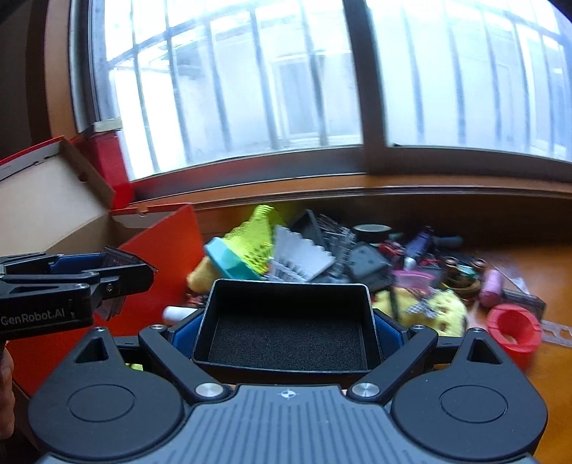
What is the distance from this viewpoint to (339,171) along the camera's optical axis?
48.7cm

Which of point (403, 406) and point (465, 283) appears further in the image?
point (465, 283)

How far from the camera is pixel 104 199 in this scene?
43.6 cm

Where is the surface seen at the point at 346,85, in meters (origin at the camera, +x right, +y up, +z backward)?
(0.128, 0.365, -0.502)

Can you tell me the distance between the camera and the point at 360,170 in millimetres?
473

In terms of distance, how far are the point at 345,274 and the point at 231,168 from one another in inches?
14.66

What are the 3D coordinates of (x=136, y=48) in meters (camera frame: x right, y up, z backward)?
(-0.431, 0.568, -0.491)

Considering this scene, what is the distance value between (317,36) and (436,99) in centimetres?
30.6

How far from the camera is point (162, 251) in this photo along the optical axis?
30.9cm

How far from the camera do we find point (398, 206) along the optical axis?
1.218 feet

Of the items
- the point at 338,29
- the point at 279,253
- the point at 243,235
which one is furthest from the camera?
the point at 338,29

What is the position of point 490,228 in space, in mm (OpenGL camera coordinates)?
(337, 34, -350)

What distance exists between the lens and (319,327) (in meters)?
0.13

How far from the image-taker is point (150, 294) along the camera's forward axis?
289 mm

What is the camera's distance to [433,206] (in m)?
0.36

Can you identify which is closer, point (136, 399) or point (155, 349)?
point (136, 399)

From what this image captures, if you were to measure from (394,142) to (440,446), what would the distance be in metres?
0.49

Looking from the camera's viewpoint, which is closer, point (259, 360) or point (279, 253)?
point (259, 360)

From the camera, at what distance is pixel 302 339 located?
12.6cm

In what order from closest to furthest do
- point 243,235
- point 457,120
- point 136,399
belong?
point 136,399
point 243,235
point 457,120

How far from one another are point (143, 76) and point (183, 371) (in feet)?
2.60

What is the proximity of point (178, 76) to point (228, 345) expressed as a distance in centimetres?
69.4

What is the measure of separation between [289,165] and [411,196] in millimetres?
249
